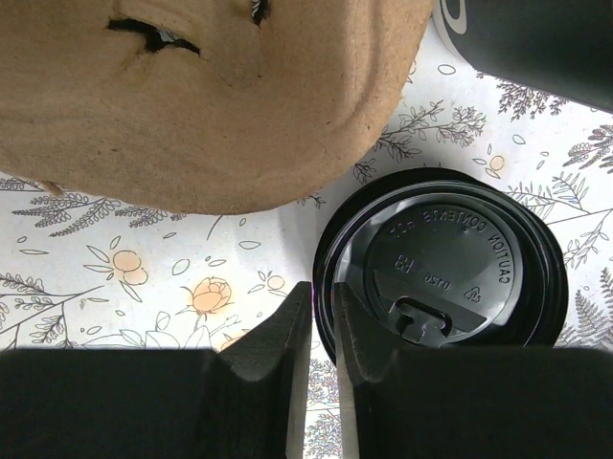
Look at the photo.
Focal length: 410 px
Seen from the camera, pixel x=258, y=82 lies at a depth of 12cm.
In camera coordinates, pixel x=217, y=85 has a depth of 11cm.
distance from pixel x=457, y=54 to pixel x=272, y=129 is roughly 11cm
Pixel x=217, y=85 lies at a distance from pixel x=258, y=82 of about 1cm.
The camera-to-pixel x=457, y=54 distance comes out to 16cm.
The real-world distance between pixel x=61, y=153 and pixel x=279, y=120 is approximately 5cm.
